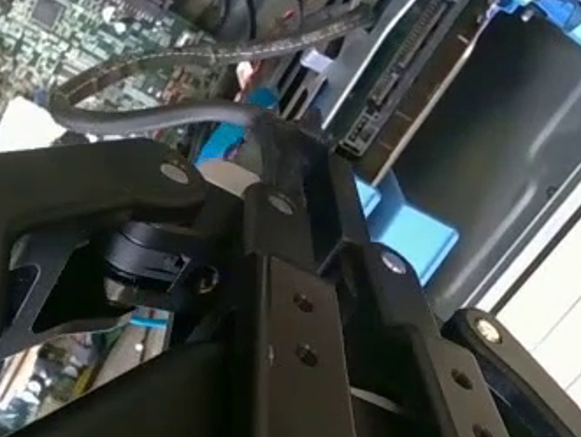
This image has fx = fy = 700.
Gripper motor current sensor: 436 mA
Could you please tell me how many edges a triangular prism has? A triangular prism has nine edges.
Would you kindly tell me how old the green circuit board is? Can't tell from the photo
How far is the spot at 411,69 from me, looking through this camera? 20.0 centimetres
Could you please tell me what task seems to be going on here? Handling a cable inside electronic equipment
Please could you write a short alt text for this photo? A black robotic gripper reaches in among circuit boards, cables and blue plastic parts.
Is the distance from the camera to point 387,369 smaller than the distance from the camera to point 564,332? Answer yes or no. yes
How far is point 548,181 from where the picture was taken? 21.8 centimetres
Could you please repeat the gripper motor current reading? The gripper motor current reading is 436 mA.
